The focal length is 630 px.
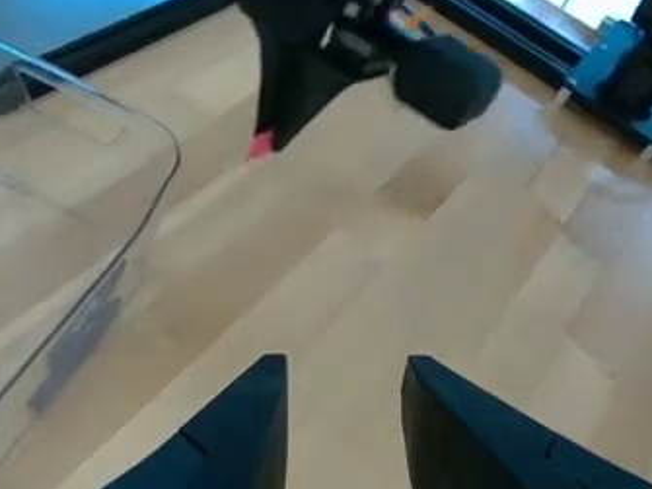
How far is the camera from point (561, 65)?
0.723 meters

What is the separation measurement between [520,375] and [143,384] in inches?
10.45

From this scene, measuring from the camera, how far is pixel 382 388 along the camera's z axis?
1.369ft

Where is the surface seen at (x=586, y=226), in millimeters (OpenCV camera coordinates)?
(235, -15, 587)

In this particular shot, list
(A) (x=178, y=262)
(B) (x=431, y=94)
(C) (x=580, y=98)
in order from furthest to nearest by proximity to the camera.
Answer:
(C) (x=580, y=98) → (A) (x=178, y=262) → (B) (x=431, y=94)

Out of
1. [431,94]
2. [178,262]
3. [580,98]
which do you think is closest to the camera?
[431,94]

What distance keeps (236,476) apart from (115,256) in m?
0.379

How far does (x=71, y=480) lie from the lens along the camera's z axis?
323mm

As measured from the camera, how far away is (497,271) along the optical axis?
0.517 meters

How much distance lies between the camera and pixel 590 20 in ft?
2.718

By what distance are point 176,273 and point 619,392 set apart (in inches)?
13.31

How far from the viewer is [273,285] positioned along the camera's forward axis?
0.443 m

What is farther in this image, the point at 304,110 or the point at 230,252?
the point at 230,252

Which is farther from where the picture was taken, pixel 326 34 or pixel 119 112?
pixel 119 112

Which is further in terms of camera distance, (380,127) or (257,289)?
(380,127)

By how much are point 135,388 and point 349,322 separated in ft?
0.505

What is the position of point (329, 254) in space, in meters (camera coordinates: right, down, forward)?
(0.002, 0.008, 0.477)

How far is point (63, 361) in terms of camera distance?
0.363 m

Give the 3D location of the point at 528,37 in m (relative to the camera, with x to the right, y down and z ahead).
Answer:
(0.231, -0.237, 0.756)

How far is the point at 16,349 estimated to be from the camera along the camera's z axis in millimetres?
358

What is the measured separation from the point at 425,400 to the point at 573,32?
0.803m

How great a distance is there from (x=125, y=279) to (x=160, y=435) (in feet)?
0.364

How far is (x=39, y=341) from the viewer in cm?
36.5
